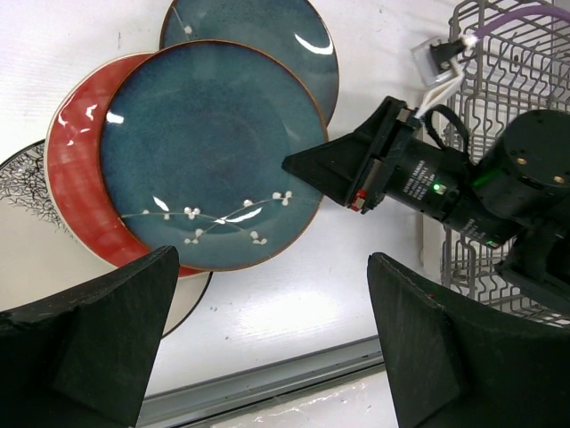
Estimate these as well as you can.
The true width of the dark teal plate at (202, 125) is 168 mm.
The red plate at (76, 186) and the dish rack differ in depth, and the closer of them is the red plate.
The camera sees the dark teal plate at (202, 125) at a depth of 344 mm.
